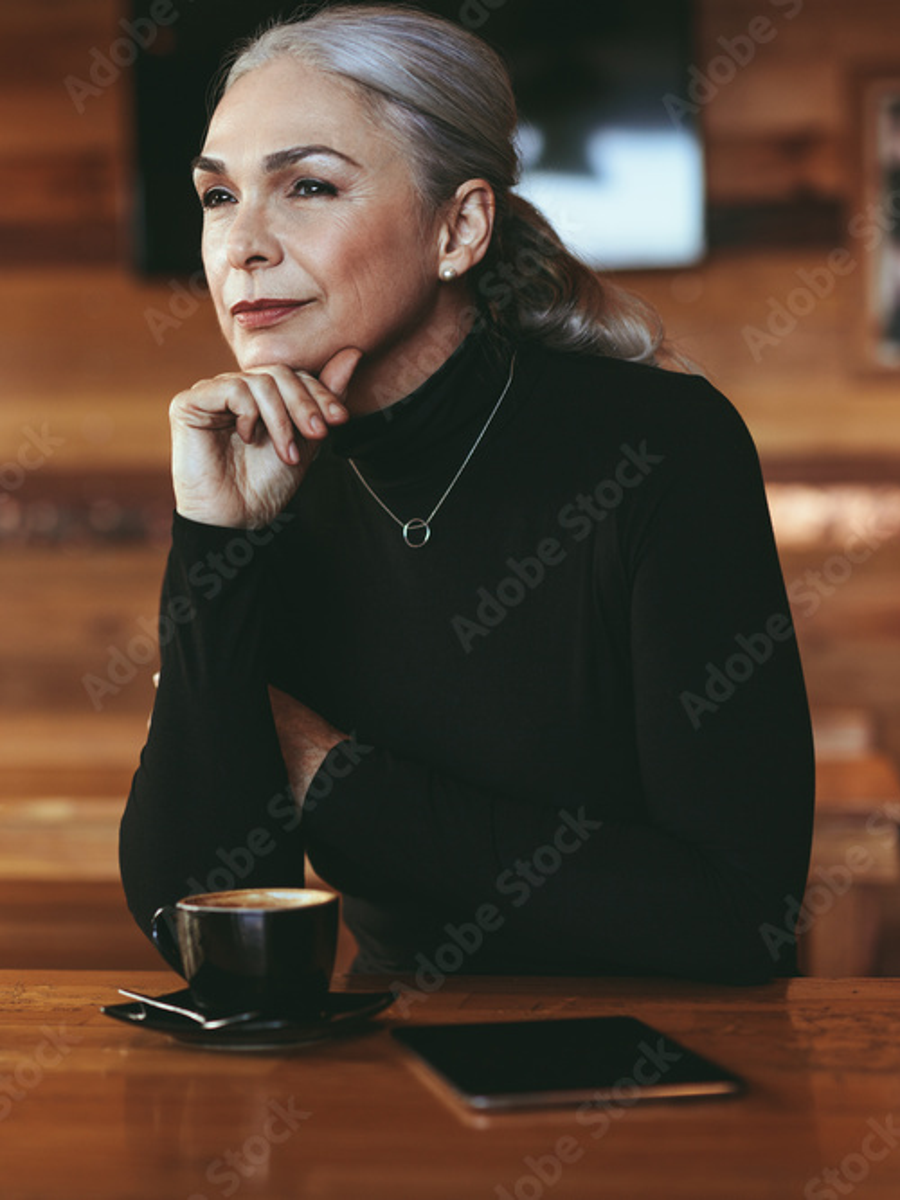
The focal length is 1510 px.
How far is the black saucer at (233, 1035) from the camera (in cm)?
93.3
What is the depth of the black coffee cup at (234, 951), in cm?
94.2
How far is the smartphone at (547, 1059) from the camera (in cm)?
85.4
